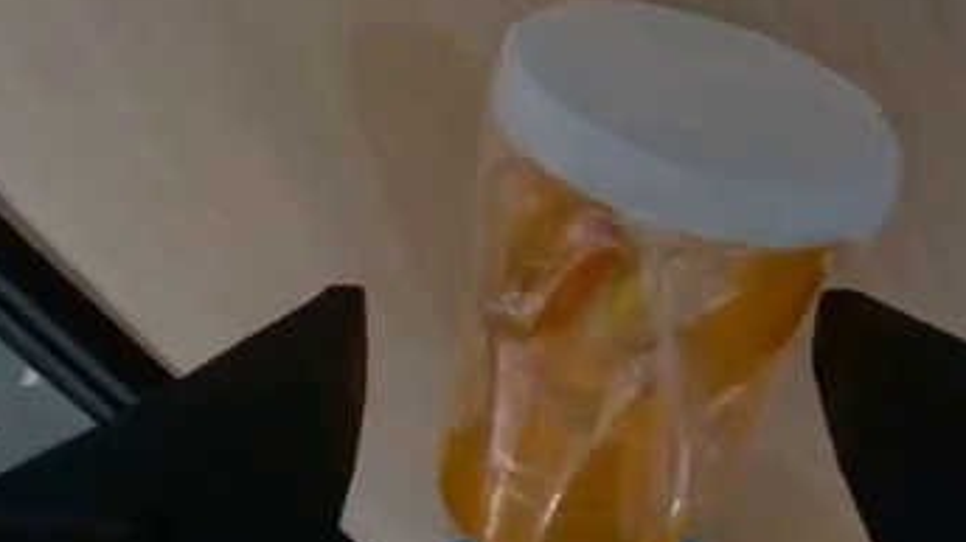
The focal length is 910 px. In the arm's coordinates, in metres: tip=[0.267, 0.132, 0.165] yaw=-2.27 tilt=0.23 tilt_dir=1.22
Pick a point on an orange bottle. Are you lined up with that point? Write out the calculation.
Orange bottle: pixel (686, 153)
Where the gripper would land: (612, 334)
Offset right in the picture ≈ 0.007 m
Offset up in the picture ≈ 0.024 m
Picture right, in the arm's axes = (cos(yaw), sin(yaw)) = (cos(-2.27), sin(-2.27)) = (-0.644, -0.765)
Picture up, in the arm's axes = (-sin(yaw), cos(yaw)) = (0.765, -0.644)
Move = offset right * picture right + offset up * picture up = 0.007 * (-0.644, -0.765) + 0.024 * (0.765, -0.644) = (0.014, -0.021) m
Target = tip + move = (0.267, 0.132) + (0.014, -0.021) = (0.281, 0.111) m
Length of the move = sqrt(0.014^2 + (-0.021)^2) = 0.025 m
Lined up (within 0.02 m)? 0.025 >= 0.02, so no
